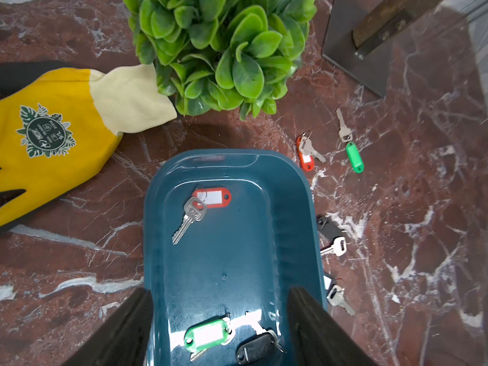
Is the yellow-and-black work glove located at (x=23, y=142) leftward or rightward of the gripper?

left

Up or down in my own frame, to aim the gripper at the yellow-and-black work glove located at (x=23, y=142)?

up

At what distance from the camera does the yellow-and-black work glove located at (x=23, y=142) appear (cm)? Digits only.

17.7

